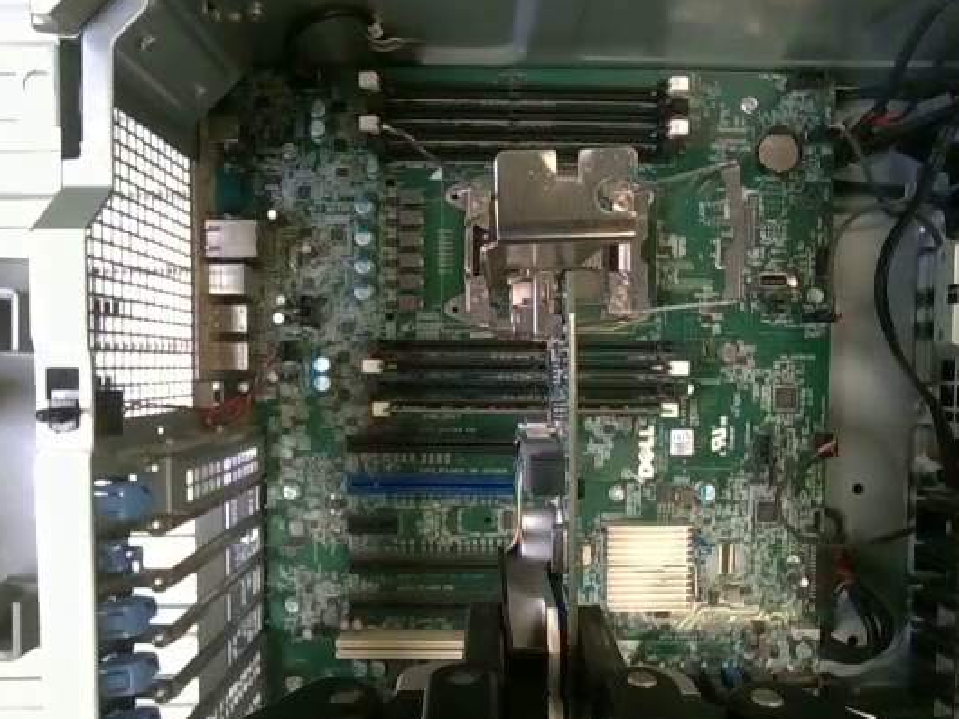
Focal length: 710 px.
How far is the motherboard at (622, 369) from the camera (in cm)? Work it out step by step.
True size ≈ 28.2 cm
Edge pixels: (262, 381), (827, 363)
Apparent size = √((827 − 262)² + (381 − 363)²) = 565 px
Distance = focal length × true size / apparent size = 710 × 28.2 / 565 = 35.4 cm
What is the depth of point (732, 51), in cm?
33.1
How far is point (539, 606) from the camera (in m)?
0.138
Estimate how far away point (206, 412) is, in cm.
32.0
